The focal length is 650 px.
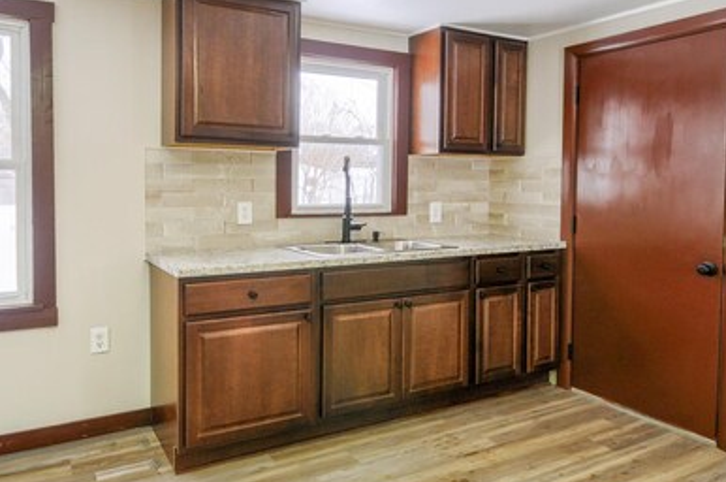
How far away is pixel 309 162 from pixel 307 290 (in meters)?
0.99

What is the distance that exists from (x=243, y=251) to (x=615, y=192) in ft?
6.69

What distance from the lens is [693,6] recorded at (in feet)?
10.3

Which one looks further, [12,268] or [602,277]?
[602,277]

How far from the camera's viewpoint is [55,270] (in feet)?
10.1

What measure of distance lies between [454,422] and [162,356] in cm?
151

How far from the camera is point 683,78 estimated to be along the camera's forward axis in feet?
10.5

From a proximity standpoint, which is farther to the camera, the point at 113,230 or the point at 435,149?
the point at 435,149

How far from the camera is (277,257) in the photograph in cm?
314

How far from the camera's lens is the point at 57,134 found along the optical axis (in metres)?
3.04

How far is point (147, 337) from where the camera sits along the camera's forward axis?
10.9 feet

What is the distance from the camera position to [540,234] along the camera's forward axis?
13.3 feet

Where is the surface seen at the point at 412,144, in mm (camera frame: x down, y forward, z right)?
(-595, 4015, 308)

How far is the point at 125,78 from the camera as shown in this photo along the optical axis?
10.4ft

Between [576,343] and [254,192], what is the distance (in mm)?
2088

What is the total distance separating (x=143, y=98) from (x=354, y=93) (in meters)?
1.24

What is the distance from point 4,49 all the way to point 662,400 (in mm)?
3606

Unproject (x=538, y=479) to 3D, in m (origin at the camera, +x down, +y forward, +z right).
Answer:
(1.01, 2.77, 0.75)

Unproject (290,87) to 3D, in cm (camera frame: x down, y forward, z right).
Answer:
(-76, 324, -36)

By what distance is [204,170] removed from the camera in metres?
3.39
